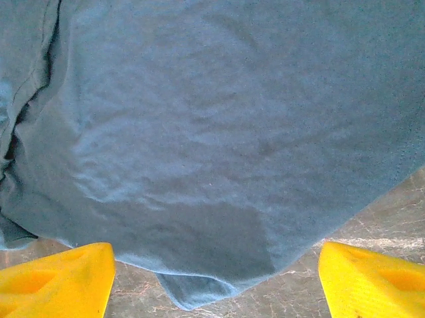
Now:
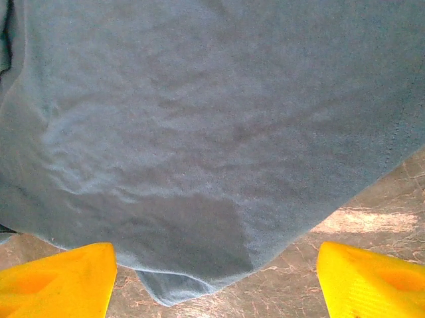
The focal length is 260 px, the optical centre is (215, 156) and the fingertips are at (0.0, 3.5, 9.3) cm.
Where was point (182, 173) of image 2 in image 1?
[209, 183]
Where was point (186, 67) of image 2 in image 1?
[218, 89]
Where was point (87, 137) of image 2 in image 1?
[118, 148]
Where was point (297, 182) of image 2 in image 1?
[317, 192]
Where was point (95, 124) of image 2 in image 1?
[127, 137]
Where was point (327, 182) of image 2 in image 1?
[344, 192]
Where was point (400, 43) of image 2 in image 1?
[407, 77]
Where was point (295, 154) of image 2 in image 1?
[316, 167]
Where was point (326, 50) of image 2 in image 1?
[343, 79]
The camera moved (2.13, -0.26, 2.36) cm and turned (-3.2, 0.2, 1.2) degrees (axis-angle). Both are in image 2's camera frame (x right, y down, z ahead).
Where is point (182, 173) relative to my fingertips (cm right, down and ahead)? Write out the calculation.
Match in image 1: (209, 183)
Lens distortion: small
Without the rotation = (209, 183) rotated by (3.2, -0.2, -1.2) degrees = (209, 169)
Disparity in x = 209 − 182 = 27 px
Pixels from centre = 209 − 215 = -6 px
Depth = (focal length × move right − pixels from centre × move ahead) / disparity = (260 × 2.13 − (-6) × 2.36) / 27 = (553.8 − (-14.16)) / 27 = 567.96 / 27 = 21.0 cm
Right of the camera = (x − centre x) × depth / focal length = (182 − 215) × 21.0 / 260 = -2.7 cm
Down from the camera = (y − centre y) × depth / focal length = (173 − 156) × 21.0 / 260 = 1.4 cm
Offset = (right, down, depth) − fingertips = (-2.7, 1.4, 21.0) − (0.0, 3.5, 9.3) = (-2.7, -2.1, 11.7) cm
Would closing now pinch that exact spot? no
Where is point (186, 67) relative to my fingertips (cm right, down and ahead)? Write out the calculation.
Match in image 1: (218, 89)
Lens distortion: small
Without the rotation = (218, 89) rotated by (3.2, -0.2, -1.2) degrees = (216, 73)
Disparity in x = 216 − 186 = 30 px
Pixels from centre = 216 − 215 = 1 px
Depth = (focal length × move right − pixels from centre × move ahead) / disparity = (260 × 2.13 − 1 × 2.36) / 30 = (553.8 − 2.36) / 30 = 551.44 / 30 = 18.4 cm
Right of the camera = (x − centre x) × depth / focal length = (186 − 215) × 18.4 / 260 = -2.1 cm
Down from the camera = (y − centre y) × depth / focal length = (67 − 156) × 18.4 / 260 = -6.3 cm
Offset = (right, down, depth) − fingertips = (-2.1, -6.3, 18.4) − (0.0, 3.5, 9.3) = (-2.1, -9.8, 9.1) cm
Would closing now pinch that exact spot? no
